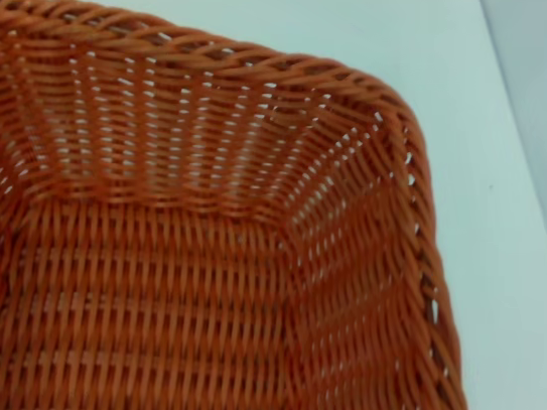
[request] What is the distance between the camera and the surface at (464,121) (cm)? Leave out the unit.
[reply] 42.3
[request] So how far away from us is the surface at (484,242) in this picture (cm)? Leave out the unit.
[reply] 39.6
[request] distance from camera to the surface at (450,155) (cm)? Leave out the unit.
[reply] 41.2
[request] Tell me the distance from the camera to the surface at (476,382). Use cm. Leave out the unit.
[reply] 35.3
